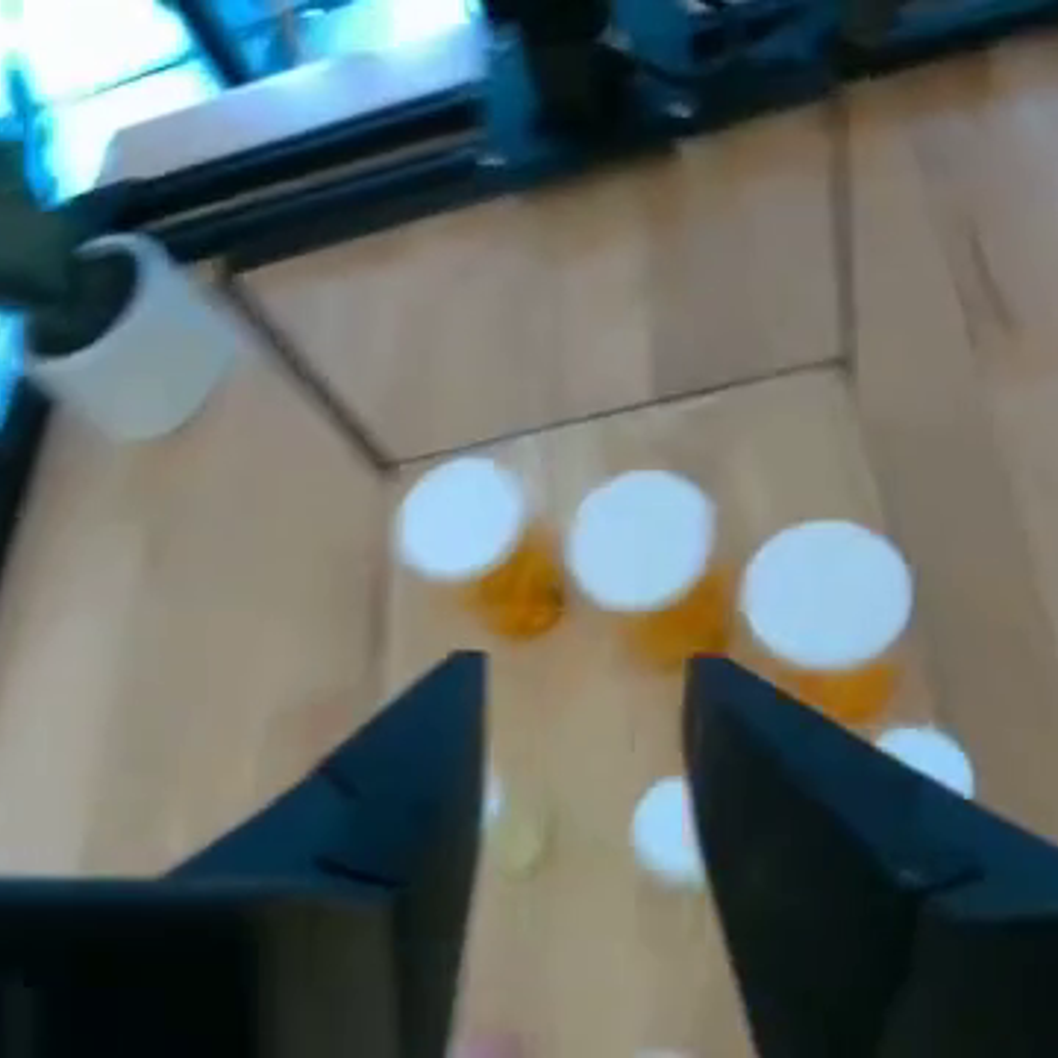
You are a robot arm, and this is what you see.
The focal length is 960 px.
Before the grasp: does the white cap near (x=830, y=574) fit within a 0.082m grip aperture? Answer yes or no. Yes
